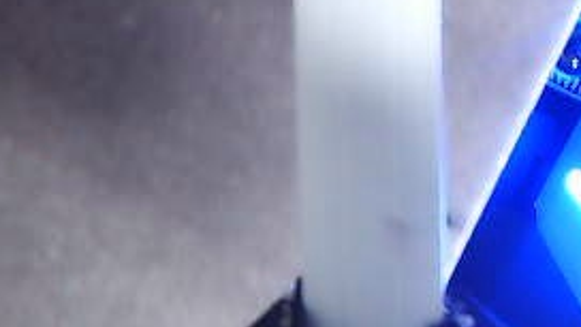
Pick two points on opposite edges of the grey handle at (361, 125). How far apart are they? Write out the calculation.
Real size ≈ 1.7 cm
Endpoints: (298, 127), (443, 123)
Size in pixels = sqrt((443 - 298)^2 + (127 - 123)^2) = 145 px
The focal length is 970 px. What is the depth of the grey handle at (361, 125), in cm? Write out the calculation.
Depth = focal length * real size / size in pixels = 970 * 1.7 / 145 = 11.4 cm
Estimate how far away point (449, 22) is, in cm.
21.5
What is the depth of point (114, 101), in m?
0.21
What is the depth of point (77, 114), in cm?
21.2
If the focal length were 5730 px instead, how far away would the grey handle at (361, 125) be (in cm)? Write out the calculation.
Depth = focal length * real size / size in pixels = 5730 * 1.7 / 145 = 67.2 cm
